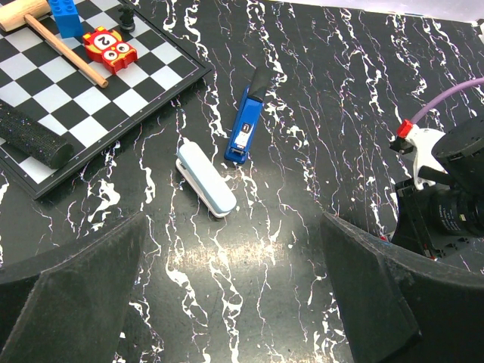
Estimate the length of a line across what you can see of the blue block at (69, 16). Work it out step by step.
Actual span ≈ 3.2 cm
Edge pixels: (55, 21), (78, 14)
Span in pixels = sqrt((78 - 55)^2 + (21 - 14)^2) = 24 px
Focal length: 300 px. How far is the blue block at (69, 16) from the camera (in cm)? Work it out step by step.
Depth = focal length * actual span / span in pixels = 300 * 3.2 / 24 = 40.0 cm
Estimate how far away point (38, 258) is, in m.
0.087
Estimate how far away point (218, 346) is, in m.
0.348
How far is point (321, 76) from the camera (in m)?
0.558
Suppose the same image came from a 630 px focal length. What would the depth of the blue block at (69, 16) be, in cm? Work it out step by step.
Depth = focal length * actual span / span in pixels = 630 * 3.2 / 24 = 84.0 cm
